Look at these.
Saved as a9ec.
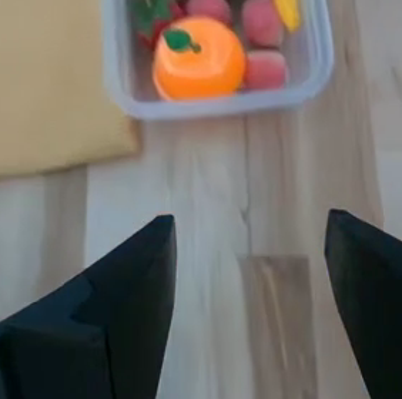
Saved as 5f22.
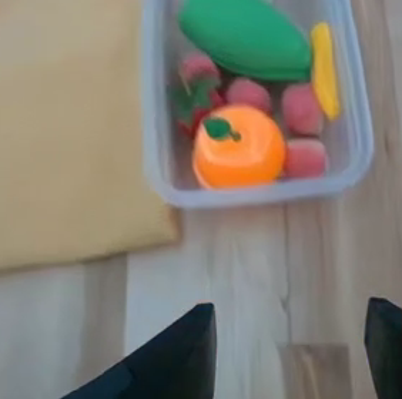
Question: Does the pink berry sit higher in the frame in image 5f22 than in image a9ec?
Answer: No.

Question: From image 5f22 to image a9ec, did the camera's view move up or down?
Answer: Down.

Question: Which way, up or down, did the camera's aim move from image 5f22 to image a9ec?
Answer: Down.

